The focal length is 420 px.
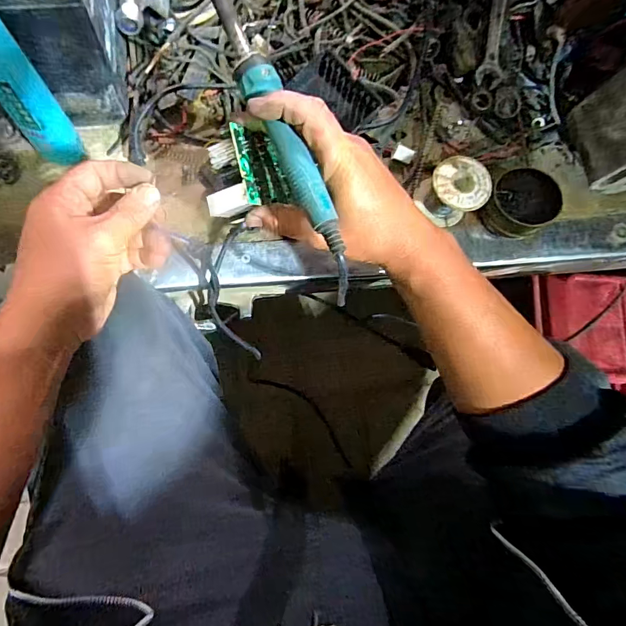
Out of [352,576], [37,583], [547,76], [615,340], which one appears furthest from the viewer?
[615,340]

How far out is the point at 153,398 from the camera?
0.314m

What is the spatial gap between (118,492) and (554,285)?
0.615 m

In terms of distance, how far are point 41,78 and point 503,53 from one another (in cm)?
44.5

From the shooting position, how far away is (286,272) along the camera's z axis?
0.424 meters

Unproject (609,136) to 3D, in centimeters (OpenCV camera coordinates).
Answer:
(26.6, -16.4, 42.1)

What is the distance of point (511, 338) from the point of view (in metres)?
0.309

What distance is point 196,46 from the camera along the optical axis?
406 mm

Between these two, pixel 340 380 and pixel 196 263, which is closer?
pixel 196 263

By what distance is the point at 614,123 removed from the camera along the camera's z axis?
16.33 inches

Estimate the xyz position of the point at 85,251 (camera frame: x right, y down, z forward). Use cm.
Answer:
(-13.7, -3.7, 23.1)

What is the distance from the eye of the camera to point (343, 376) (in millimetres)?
742

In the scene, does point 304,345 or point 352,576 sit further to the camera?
point 304,345

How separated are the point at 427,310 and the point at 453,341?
0.087 feet

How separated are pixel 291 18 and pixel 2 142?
328 millimetres

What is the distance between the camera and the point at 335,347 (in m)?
0.742

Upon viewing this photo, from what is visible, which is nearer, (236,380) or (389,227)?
(389,227)

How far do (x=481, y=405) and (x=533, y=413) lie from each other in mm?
29

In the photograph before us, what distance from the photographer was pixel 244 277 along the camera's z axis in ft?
1.360

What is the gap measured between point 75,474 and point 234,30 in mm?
334

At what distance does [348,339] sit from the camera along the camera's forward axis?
0.747 metres

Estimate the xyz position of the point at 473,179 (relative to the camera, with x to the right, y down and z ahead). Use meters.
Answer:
(0.144, -0.126, 0.409)

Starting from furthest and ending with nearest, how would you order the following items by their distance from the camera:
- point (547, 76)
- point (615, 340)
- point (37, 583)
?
point (615, 340) → point (547, 76) → point (37, 583)
